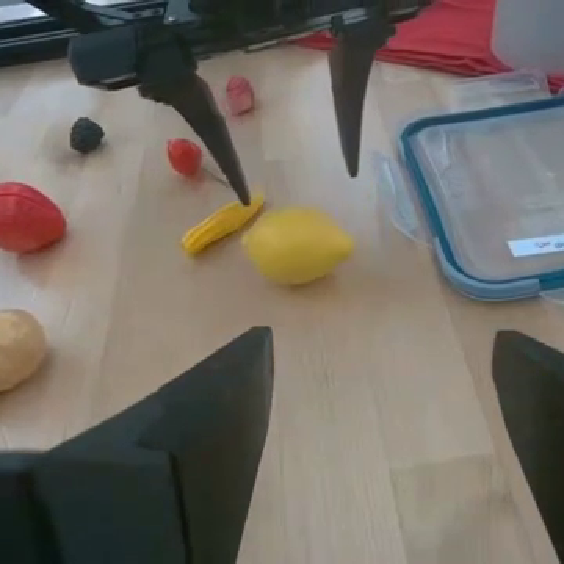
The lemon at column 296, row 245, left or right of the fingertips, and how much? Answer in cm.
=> My estimate is 3.2 cm to the left.
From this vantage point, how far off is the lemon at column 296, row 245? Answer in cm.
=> Maybe 27.2 cm.
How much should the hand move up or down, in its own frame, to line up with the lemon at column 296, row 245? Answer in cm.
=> Shift 2.2 cm down.
